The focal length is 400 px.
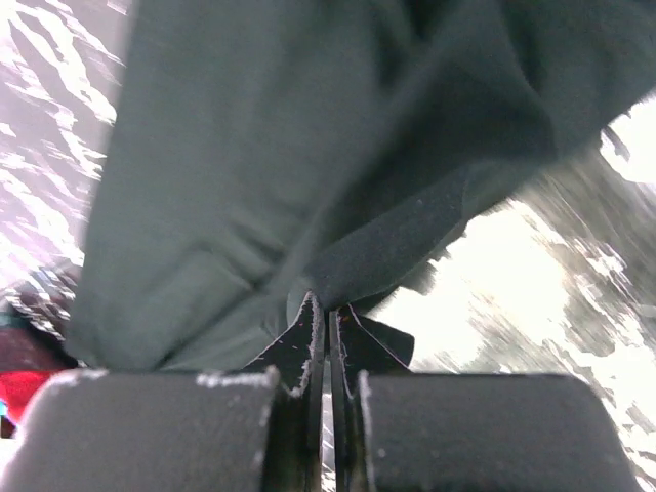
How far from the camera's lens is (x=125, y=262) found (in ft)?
1.355

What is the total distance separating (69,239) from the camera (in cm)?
44.2

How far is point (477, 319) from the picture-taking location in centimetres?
25.5

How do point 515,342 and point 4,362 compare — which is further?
point 4,362

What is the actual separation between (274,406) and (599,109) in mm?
195

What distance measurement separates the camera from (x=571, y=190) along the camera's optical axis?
0.632 ft

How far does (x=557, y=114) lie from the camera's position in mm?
178

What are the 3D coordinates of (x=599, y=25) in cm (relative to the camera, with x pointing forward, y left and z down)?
(15.6, -10.5, -8.9)

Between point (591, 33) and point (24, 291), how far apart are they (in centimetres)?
72.2

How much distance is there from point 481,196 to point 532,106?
0.160 ft

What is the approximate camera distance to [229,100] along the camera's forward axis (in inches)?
9.97

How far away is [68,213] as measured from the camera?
0.415 metres

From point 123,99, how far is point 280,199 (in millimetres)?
142

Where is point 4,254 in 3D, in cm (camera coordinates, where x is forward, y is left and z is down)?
(54.8, 45.3, 0.6)

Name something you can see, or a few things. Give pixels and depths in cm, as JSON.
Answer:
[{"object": "black cloth", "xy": [308, 132], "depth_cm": 24.0}]

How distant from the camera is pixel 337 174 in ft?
0.803

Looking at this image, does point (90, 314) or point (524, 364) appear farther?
point (90, 314)

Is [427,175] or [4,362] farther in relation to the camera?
[4,362]
